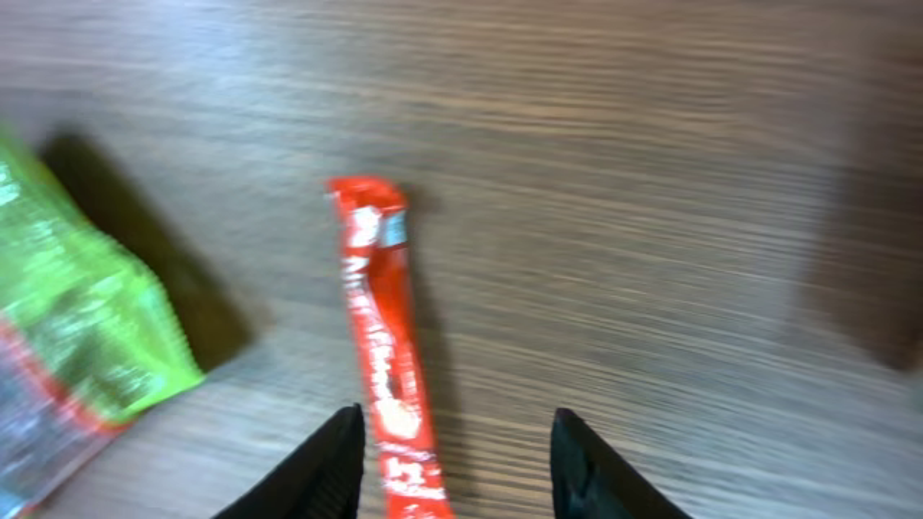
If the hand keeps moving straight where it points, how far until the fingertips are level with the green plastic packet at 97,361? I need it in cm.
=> 8.6 cm
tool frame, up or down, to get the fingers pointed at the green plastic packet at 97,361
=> down
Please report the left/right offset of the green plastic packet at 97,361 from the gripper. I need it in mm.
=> left by 152 mm
